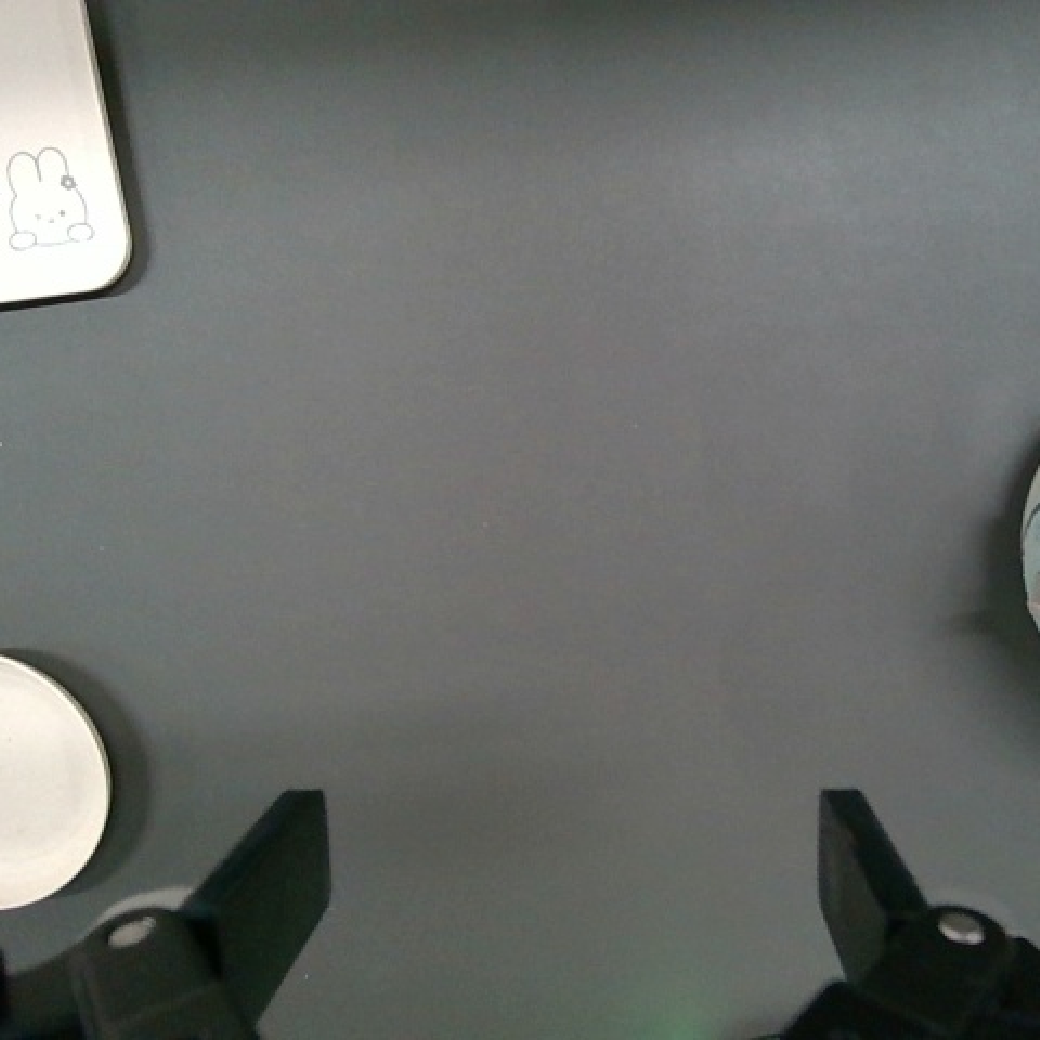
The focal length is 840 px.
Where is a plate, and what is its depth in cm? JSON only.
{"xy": [11, 770], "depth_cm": 62.6}
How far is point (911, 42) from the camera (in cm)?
53.2
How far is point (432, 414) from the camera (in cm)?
57.9
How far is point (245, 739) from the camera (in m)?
0.62
